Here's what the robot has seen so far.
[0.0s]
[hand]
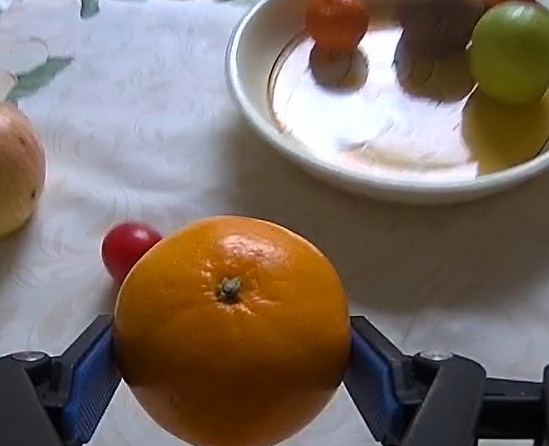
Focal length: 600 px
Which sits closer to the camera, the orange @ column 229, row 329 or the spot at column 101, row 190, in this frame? orange @ column 229, row 329
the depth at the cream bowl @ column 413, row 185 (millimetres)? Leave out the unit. 239
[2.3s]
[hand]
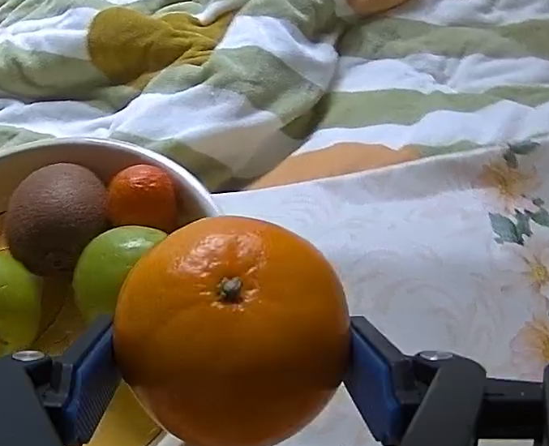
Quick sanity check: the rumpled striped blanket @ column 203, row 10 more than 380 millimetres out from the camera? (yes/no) Yes
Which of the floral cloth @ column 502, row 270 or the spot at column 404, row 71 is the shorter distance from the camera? floral cloth @ column 502, row 270
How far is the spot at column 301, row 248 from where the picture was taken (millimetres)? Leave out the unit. 123
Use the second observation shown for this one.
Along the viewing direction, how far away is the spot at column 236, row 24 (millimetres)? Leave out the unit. 615
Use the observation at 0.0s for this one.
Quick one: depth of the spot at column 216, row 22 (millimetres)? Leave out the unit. 384
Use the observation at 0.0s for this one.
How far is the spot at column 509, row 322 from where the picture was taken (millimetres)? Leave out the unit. 234
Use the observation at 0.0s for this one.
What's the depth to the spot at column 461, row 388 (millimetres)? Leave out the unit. 88
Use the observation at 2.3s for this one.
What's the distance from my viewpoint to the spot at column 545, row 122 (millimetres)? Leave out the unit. 499
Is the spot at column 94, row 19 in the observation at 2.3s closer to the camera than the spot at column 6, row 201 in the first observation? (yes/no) No
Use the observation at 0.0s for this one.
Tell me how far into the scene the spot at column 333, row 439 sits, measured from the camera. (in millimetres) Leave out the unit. 214
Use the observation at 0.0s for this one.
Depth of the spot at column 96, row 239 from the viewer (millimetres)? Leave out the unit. 283
